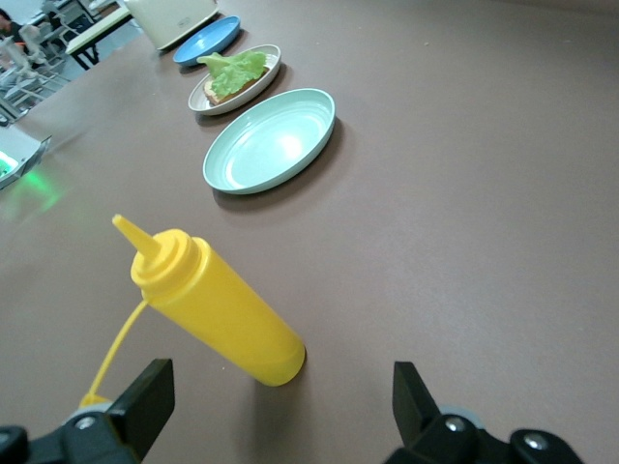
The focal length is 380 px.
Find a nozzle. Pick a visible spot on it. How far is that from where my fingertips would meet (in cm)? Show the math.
Where the fingertips would meet: pixel (287, 369), depth ≈ 16.4 cm
Nozzle: pixel (145, 244), depth ≈ 19.8 cm
Forward = object depth − fingertip depth = 19.8 − 16.4 = 3.4 cm
Right of the fingertips ≈ -7.7 cm
Down from the fingertips ≈ -5.4 cm
Straight-line distance = √(forward² + right² + down²) = √(3.4² + (-7.7)² + (-5.4)²) = 10.0 cm
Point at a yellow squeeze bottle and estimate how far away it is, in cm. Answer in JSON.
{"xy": [184, 279], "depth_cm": 19.9}
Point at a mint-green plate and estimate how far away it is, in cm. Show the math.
Position in the image: (272, 142)
Opposite edges: (209, 184), (333, 101)
Size in the image = √((333 − 209)² + (184 − 101)²) = 149 px
Actual size ≈ 19.3 cm
Distance from the camera = focal length × actual size ÷ size in the image = 380 × 19.3 ÷ 149 = 49.2 cm
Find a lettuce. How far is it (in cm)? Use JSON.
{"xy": [230, 72], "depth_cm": 66.0}
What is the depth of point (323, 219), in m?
0.389
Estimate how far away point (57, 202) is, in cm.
74.3
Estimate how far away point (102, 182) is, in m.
0.713
